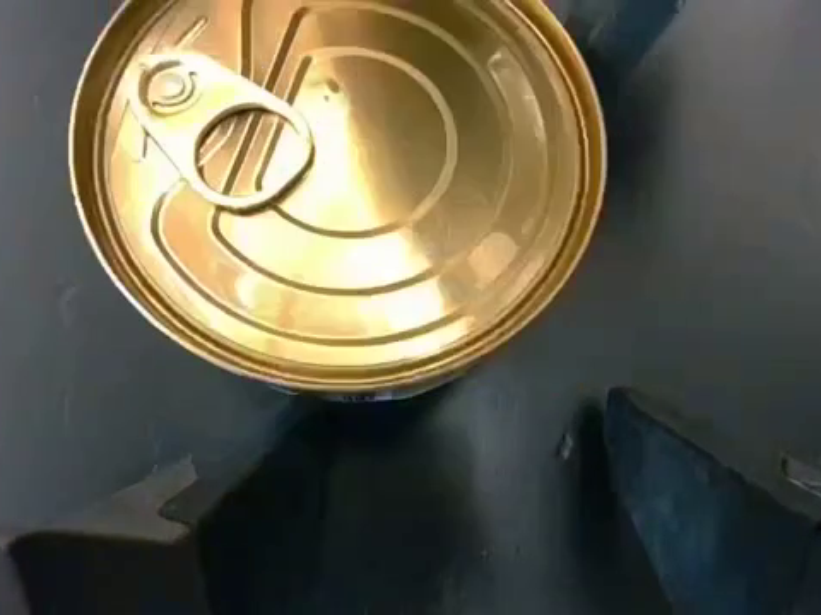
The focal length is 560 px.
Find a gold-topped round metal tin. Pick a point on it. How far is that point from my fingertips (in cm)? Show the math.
Where the fingertips would meet: at (468, 409), depth ~ 11.0 cm
Gold-topped round metal tin: at (341, 233), depth ~ 9.2 cm
Forward = object depth - fingertip depth = 9.2 - 11.0 = -1.8 cm
Right of the fingertips ~ -2.3 cm
Down from the fingertips ~ -3.2 cm
Straight-line distance = sqrt(forward**2 + right**2 + down**2) = sqrt((-1.8)**2 + (-2.3)**2 + (-3.2)**2) = 4.3 cm
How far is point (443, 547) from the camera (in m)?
0.108
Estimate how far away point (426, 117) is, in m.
0.094
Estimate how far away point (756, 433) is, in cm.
11.8
